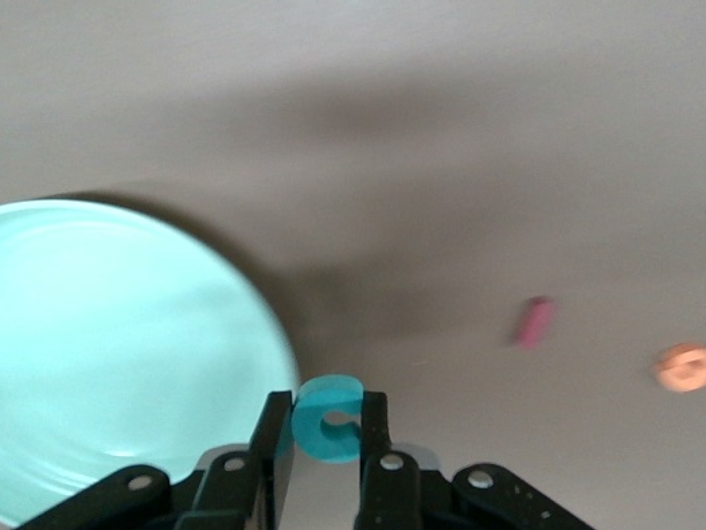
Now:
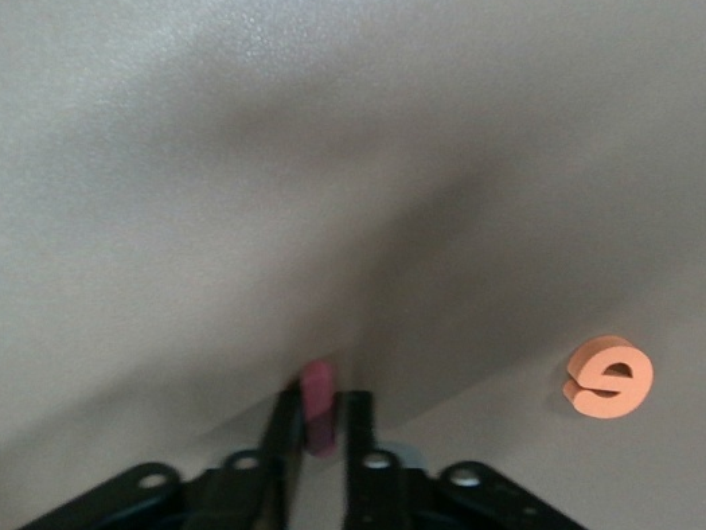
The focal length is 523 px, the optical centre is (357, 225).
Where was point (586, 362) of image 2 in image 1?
[679, 353]
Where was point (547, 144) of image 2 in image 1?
out of view
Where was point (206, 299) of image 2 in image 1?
[505, 242]
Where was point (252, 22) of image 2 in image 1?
[605, 112]
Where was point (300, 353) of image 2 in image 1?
[535, 289]
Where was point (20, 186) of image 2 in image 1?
[449, 148]
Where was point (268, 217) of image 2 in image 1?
[559, 212]
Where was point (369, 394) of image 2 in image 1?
on the gripper
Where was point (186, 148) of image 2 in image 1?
[539, 161]
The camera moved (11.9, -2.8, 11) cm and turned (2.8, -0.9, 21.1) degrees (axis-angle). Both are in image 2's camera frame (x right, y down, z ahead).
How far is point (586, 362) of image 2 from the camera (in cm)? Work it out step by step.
In image 1: (679, 353)
Lens distortion: small
Corrected for the turn = (679, 353) rotated by (-2.8, 0.9, -21.1) degrees = (723, 252)
Disparity in x = 723 - 586 = 137 px
Pixels from centre = 723 - 357 = 366 px
Depth = (focal length * move right - pixels from centre * move ahead) / disparity = (523 * 11.9 - 366 * 11) / 137 = (6223.7 - 4026) / 137 = 2197.7 / 137 = 16.0 cm
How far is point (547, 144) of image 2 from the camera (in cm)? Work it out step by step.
In image 1: out of view, so can't triangulate
Estimated depth ~ 14.5 cm
